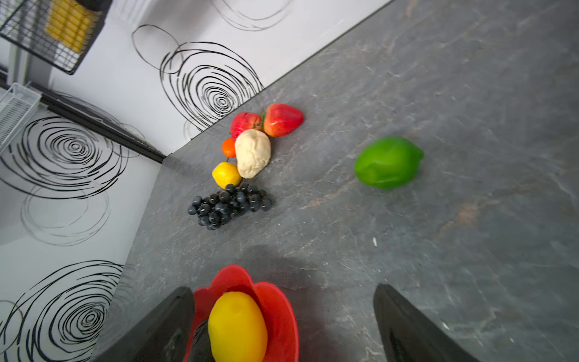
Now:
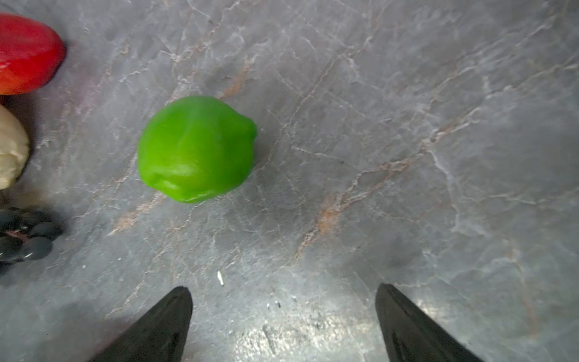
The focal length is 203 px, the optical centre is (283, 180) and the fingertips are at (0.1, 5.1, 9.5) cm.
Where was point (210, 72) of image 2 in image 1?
[389, 133]
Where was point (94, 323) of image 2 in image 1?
[275, 258]
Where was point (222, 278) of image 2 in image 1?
[376, 242]
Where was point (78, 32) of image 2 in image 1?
[312, 114]
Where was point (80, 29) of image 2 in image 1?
[313, 113]
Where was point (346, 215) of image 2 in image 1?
[481, 213]
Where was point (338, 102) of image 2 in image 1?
[479, 150]
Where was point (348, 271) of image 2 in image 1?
[482, 249]
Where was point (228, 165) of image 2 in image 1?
[408, 166]
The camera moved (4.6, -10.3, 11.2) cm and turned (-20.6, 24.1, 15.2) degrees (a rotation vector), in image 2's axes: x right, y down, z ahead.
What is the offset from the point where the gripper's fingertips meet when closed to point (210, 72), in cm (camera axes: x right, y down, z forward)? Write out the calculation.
Match in image 1: (389, 133)
Lens distortion: small
With the camera's turn undone = (389, 133) rotated by (20.6, -24.1, -15.2) degrees = (278, 38)
Shift in x = 278 - 210 = 68 px
Pixels from centre = 278 - 283 = -5 px
Depth = (focal length × move right - pixels from centre × move ahead) / shift = (203 × 4.6 - (-5) × 11.2) / 68 = (933.8 - (-56)) / 68 = 989.8 / 68 = 14.6 cm
Right of the camera ≈ -5.3 cm
Down from the camera ≈ -7.2 cm
Offset = (right, down, depth) - fingertips = (-5.3, -7.2, 14.6) - (0.1, 5.1, 9.5) = (-5.4, -12.3, 5.1) cm
Between the fingers? no
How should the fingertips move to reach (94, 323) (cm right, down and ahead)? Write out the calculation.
Match in image 1: (275, 258)
Lens distortion: small
With the camera's turn undone = (275, 258) rotated by (20.6, -24.1, -15.2) degrees = (199, 196)
Shift in y = 196 - 323 = -127 px
Pixels from centre = 196 - 180 = 16 px
Depth = (focal length × move down - pixels from centre × move ahead) / shift = (203 × (-10.3) - 16 × 11.2) / (-127) = (-2090.9 - 179.2) / (-127) = -2270.1 / (-127) = 17.9 cm
Right of the camera ≈ -16.7 cm
Down from the camera ≈ 11.9 cm
Offset = (right, down, depth) - fingertips = (-16.7, 11.9, 17.9) - (0.1, 5.1, 9.5) = (-16.8, 6.8, 8.4) cm
Between the fingers? no
